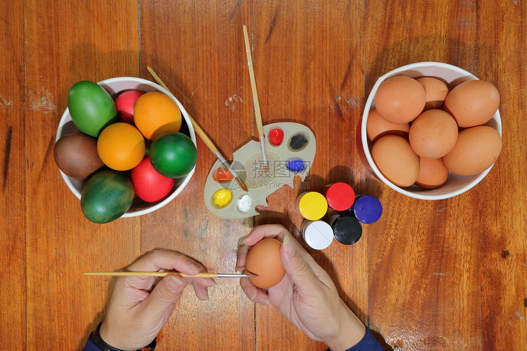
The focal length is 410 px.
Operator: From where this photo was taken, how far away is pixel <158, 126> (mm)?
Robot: 410 mm
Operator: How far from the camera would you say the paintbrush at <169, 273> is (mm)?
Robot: 462 mm
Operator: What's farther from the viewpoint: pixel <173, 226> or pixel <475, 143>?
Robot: pixel <173, 226>
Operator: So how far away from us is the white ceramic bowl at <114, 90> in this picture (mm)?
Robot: 443 mm
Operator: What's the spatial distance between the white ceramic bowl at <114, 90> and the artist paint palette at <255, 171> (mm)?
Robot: 182 mm
